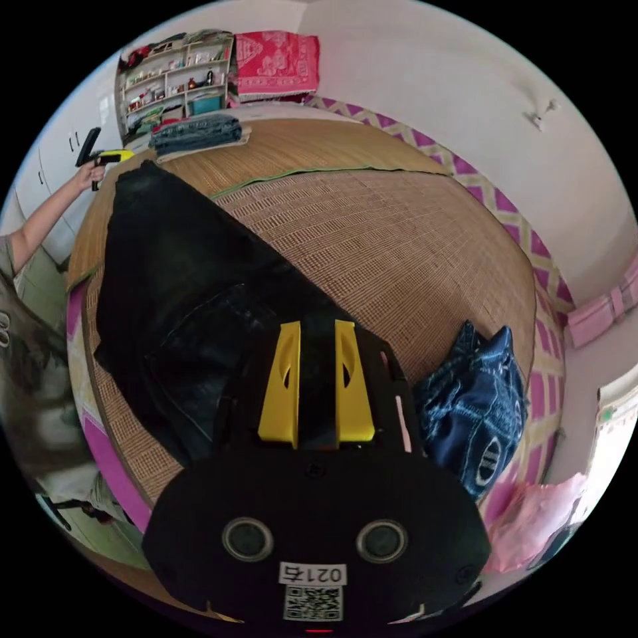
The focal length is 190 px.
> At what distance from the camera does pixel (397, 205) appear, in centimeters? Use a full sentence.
Seen from the camera, pixel (397, 205) lies at a depth of 68.6 cm.
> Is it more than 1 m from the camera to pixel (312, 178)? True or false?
False.
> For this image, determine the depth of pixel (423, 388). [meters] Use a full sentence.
The z-distance from the camera to pixel (423, 388) is 0.347 m.
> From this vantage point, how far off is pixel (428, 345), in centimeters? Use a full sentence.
From the viewpoint of this photo, pixel (428, 345) is 44.1 cm away.
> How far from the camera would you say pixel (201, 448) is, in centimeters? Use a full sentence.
Relative to the camera, pixel (201, 448) sits at a depth of 23.7 cm.
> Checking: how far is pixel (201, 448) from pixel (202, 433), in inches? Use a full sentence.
Pixel (202, 433) lies at a distance from pixel (201, 448) of about 1.0 in.
